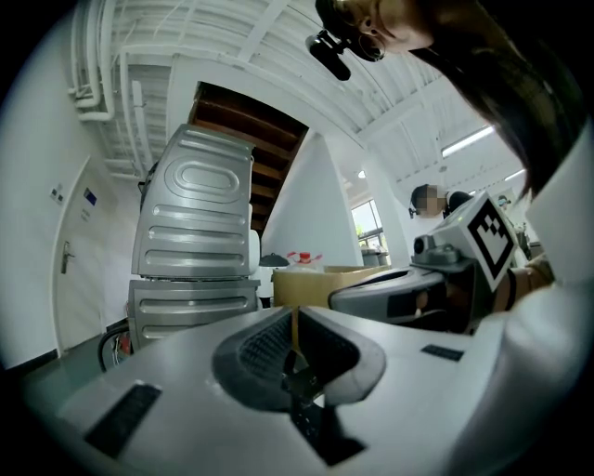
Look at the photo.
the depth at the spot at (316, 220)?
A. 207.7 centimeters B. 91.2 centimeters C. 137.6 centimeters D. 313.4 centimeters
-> C
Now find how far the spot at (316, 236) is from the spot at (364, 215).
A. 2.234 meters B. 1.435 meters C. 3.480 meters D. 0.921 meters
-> C
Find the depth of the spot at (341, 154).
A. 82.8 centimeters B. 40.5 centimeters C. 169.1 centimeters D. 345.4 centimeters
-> C
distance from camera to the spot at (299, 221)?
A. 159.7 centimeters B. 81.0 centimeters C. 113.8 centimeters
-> A
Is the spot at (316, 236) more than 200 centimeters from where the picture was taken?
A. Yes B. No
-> B
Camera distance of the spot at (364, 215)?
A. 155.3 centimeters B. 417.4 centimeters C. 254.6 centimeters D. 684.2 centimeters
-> B
